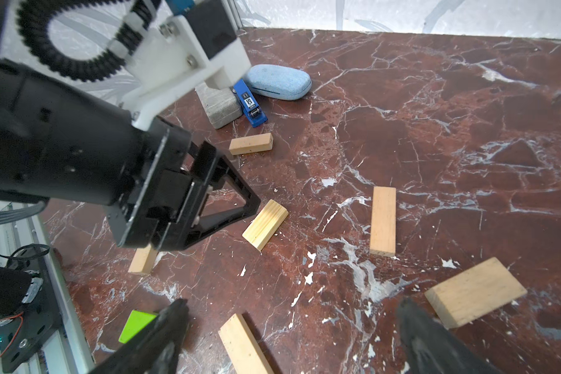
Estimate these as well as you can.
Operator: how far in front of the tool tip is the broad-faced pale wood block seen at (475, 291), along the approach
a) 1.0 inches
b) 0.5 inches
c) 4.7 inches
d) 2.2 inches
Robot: d) 2.2 inches
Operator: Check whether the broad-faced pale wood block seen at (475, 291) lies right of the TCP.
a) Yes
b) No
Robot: a) Yes
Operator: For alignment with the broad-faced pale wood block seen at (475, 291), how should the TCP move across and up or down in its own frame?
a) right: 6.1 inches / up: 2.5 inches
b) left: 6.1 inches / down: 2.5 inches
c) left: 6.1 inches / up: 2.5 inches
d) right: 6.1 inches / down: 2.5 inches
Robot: d) right: 6.1 inches / down: 2.5 inches
